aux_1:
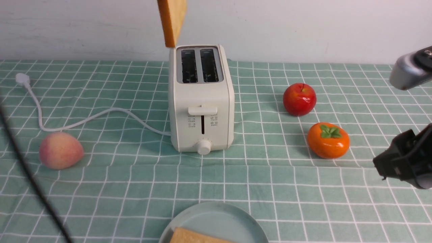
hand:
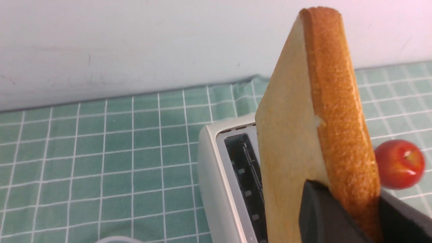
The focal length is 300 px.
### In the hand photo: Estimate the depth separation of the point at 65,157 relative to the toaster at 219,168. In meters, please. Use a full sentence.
The depth of the point at 65,157 exceeds that of the toaster at 219,168 by 0.17 m.

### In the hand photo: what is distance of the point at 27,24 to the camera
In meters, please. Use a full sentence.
The point at 27,24 lies at roughly 0.42 m from the camera.

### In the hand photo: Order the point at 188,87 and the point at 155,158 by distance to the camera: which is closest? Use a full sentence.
Comparing the point at 188,87 and the point at 155,158, the smaller distance from the camera belongs to the point at 155,158.

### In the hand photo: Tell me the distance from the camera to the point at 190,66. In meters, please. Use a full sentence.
By my estimate, the point at 190,66 is 0.54 m from the camera.

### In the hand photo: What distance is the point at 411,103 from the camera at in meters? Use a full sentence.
The point at 411,103 has a depth from the camera of 0.59 m.

